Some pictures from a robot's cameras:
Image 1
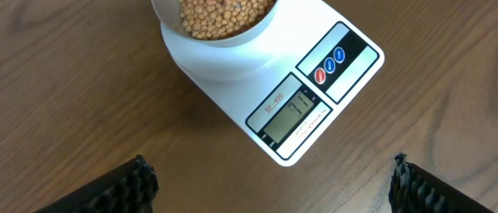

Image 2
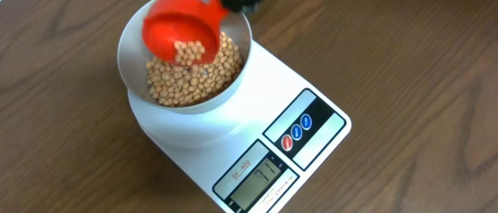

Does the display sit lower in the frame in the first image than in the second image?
No
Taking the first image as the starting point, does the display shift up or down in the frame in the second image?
Down
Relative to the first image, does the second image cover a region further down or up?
Up
